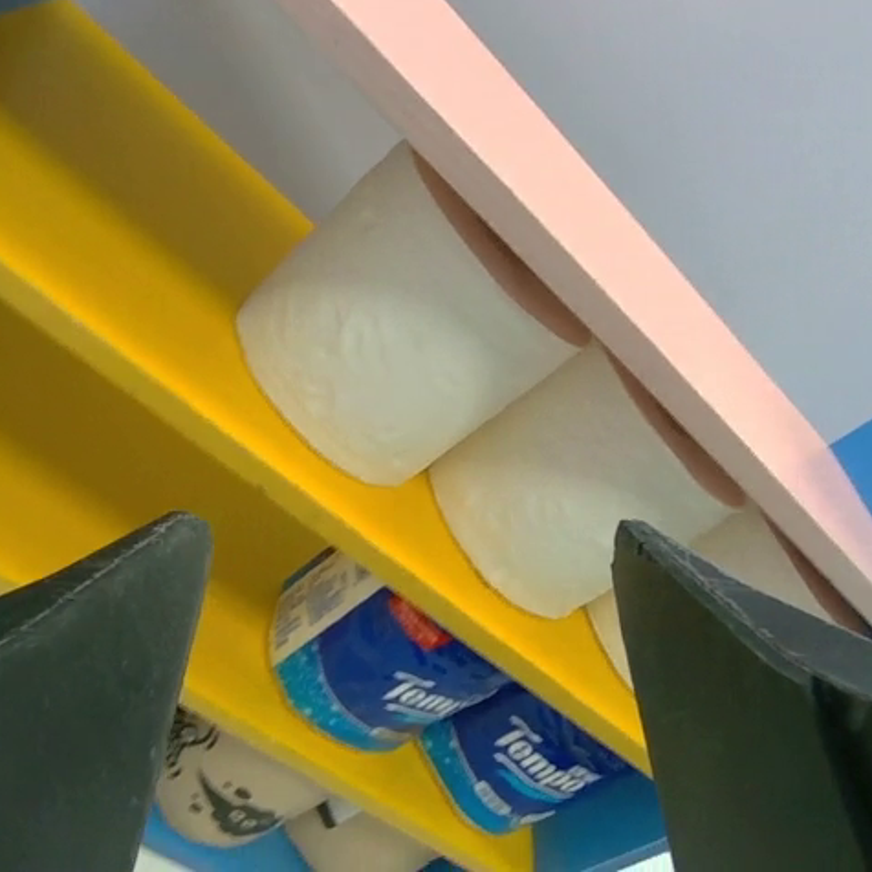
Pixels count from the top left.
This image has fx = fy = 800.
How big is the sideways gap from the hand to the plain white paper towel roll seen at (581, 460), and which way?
The lateral shift required before the jaws line up with the plain white paper towel roll seen at (581, 460) is 6 centimeters to the right.
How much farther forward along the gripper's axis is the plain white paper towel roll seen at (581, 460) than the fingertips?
Projected onto the approach axis, the distance from the fingertips to the plain white paper towel roll seen at (581, 460) comes to 12 centimeters.
